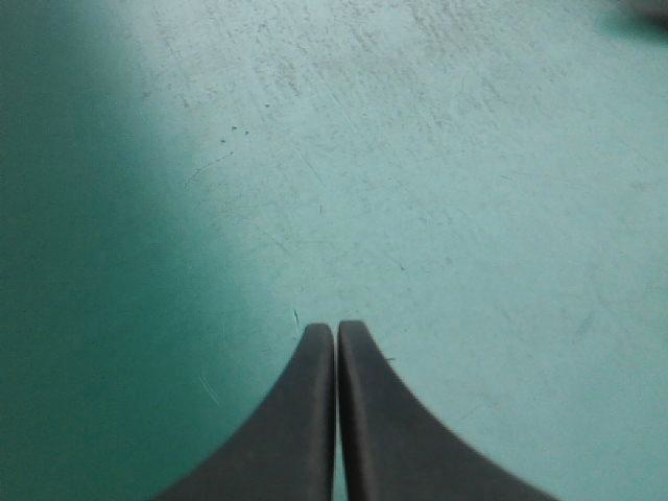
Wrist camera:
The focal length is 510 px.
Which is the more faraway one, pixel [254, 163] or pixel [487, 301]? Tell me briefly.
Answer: Of pixel [254, 163] and pixel [487, 301], the one sitting further away is pixel [254, 163].
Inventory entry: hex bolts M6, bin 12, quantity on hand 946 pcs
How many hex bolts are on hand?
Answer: 946 pcs
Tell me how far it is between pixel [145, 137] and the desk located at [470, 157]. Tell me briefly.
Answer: The actual distance between pixel [145, 137] and the desk located at [470, 157] is close to 21.7 centimetres.
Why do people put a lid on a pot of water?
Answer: A lid traps heat so the water boils faster.
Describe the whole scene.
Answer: A worn, flat surface fills almost the entire view, with scratches and small dark marks across it. Two dark, pointed gripper fingers come in from the bottom, close together. The left side is in deeper shade, and a blurry dark shape sits in the top right corner.
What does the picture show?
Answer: It shows a close view of a scuffed, mostly bare surface with the two dark jaws of a gripper at the bottom edge.
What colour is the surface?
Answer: The surface is teal-green.
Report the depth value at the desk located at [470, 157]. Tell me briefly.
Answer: The desk located at [470, 157] sits 32.6 centimetres from the camera.
